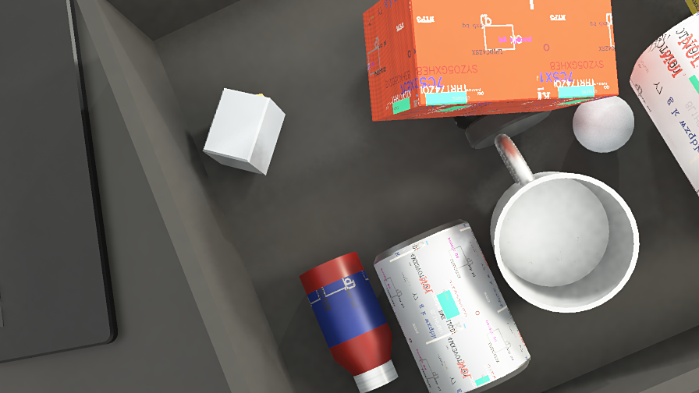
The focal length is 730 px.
- Give me the range from the camera to the spot at (163, 187). Report lengths in centimeters. Just the number.
= 46.9
- Pick the nearer of the spot at (316, 161) and the can located at (452, 310).
= can located at (452, 310)
- Distance of the box located at (487, 56) from the lens in centimeters? Just the number.
= 41.0
- Could you estimate how far the spot at (544, 108) is from the camera in centimeters? Just the number.
= 48.7
- Tell me how far into the scene the ball located at (603, 124) sits, measured from the camera. Report lengths in centimeters. Just the number.
= 51.8
- What's the depth to the bottle located at (351, 320) in centimeters? Just the number.
= 51.6
- Next, the distance between the ball located at (603, 124) and the spot at (178, 150). Report lengths in centimeters. Just the number.
= 30.4
